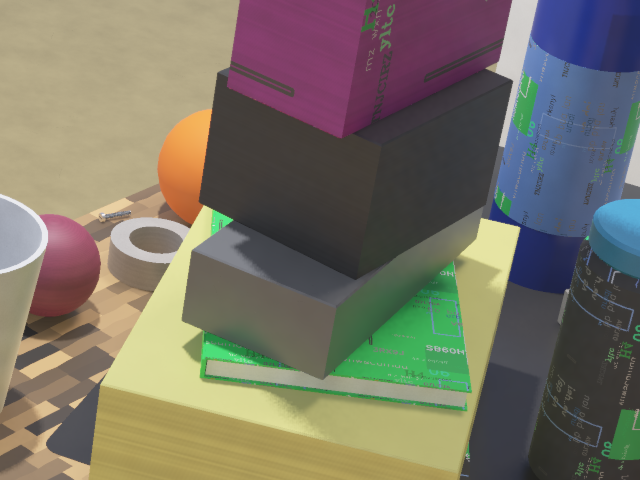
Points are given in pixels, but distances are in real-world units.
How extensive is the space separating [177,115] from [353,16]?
6.576 ft

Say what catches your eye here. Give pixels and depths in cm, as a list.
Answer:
- box [356,174]: 90.9 cm

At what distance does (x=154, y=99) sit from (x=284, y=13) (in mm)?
2019

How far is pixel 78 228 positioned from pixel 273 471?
24.8 centimetres

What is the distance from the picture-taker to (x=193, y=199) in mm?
1206

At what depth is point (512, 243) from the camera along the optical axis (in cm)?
109.7

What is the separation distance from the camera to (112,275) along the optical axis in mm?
1177

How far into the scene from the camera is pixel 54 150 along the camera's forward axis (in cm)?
270.7

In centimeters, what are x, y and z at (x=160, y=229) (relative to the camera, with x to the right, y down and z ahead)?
(-9.4, -0.6, 119.7)

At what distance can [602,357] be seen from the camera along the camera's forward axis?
3.283 ft

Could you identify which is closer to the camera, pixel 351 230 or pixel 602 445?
pixel 351 230

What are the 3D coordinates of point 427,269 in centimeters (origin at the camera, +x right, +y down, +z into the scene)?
(5.4, 1.5, 100.9)

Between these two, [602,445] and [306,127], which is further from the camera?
[602,445]

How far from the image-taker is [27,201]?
101.26 inches

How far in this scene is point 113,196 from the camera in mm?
2620

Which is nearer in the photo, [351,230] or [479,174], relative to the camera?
[351,230]

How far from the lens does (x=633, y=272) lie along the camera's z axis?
978 mm

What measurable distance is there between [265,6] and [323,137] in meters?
0.065
